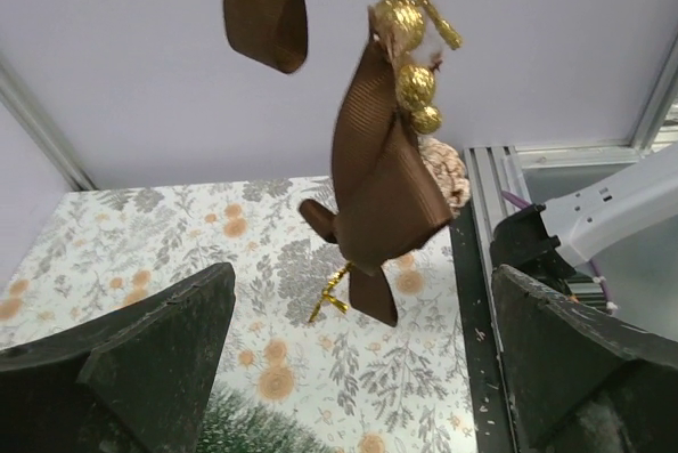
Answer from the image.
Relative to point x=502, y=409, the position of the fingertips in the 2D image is higher.
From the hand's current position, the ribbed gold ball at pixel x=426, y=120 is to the right.
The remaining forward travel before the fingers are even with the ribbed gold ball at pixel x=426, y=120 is 21 millimeters.
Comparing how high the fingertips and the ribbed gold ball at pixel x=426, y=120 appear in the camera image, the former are lower.
